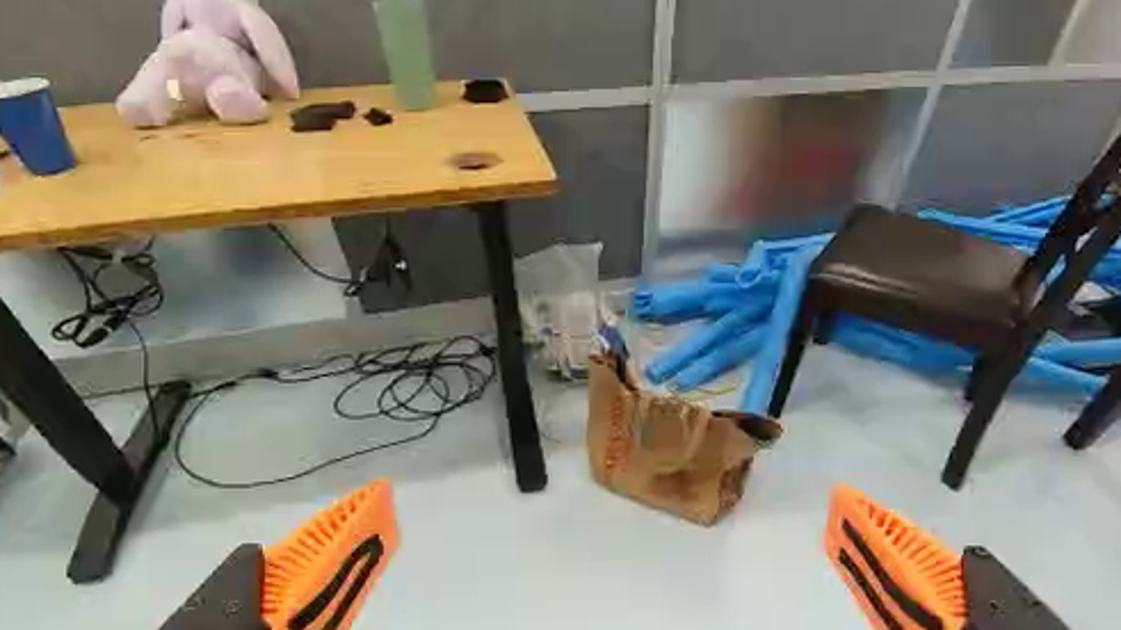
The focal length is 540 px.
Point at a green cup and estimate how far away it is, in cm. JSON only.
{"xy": [409, 51], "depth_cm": 93.8}
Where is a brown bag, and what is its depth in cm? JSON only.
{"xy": [670, 448], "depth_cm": 108.0}
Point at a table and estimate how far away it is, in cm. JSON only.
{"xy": [352, 176], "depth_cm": 76.3}
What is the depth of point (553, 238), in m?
1.517
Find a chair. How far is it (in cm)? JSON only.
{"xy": [900, 265], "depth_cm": 112.6}
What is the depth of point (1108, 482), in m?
1.256
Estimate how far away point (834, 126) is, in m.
1.532
